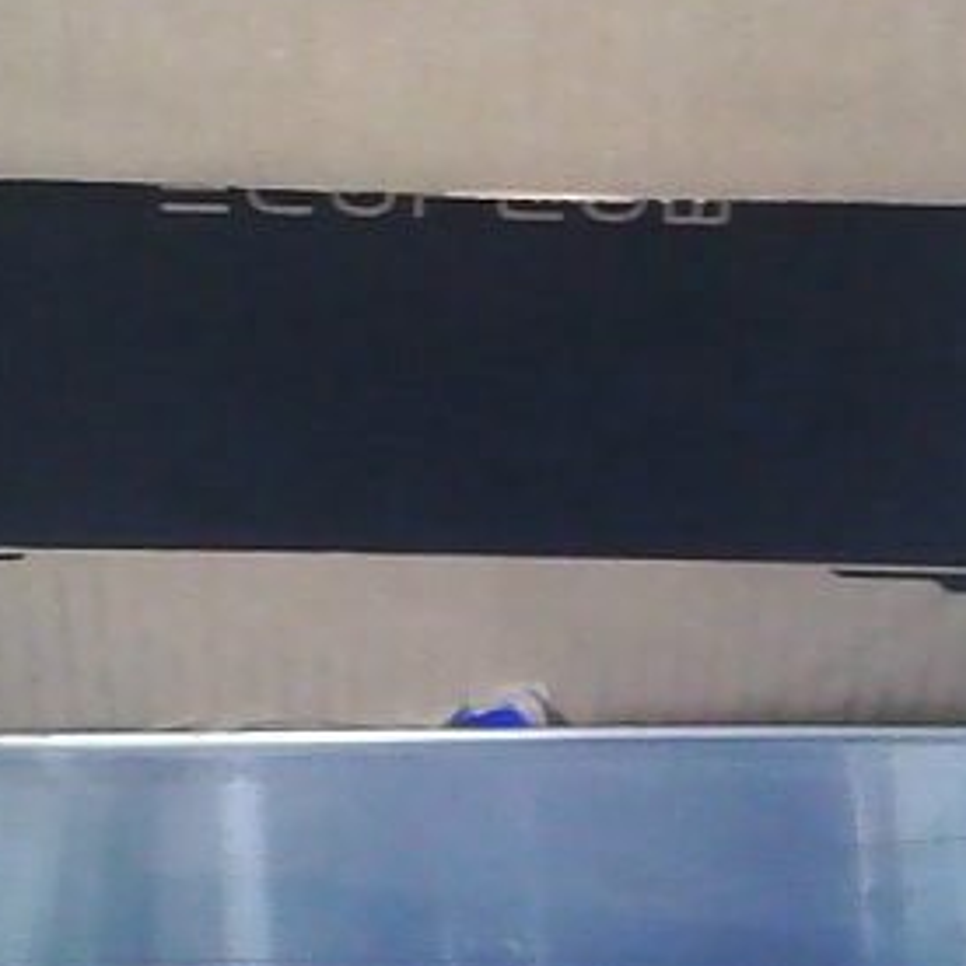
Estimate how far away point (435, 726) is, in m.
0.30
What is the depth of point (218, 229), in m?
0.25
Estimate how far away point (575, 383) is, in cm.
26.9
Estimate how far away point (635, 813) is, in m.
0.31
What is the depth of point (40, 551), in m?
0.28
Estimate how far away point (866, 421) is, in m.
0.27
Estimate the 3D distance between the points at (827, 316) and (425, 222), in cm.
6.3
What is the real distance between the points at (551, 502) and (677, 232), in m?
0.05
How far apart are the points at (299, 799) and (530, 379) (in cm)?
9.6
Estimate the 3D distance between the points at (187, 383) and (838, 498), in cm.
10.6
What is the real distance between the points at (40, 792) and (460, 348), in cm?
12.0
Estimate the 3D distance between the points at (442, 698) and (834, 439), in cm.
8.4
